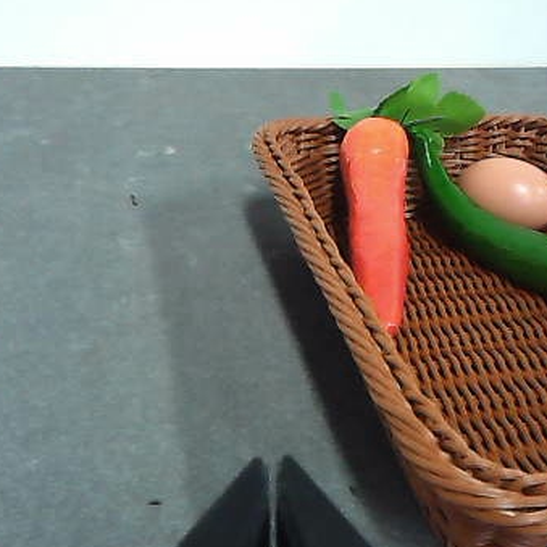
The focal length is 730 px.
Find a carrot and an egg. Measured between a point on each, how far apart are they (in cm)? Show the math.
Carrot: at (375, 147), depth ~ 38.5 cm
Egg: at (510, 187), depth ~ 41.1 cm
Difference in the image plane ~ 8.1 cm
Depth difference = 41.1 - 38.5 = 2.6 cm
Total distance = sqrt(difference in the image plane**2 + depth difference**2) = sqrt(8.1**2 + 2.6**2) = 8.5 cm
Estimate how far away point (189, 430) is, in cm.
30.2
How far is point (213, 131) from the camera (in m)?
0.586
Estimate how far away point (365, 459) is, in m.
0.293
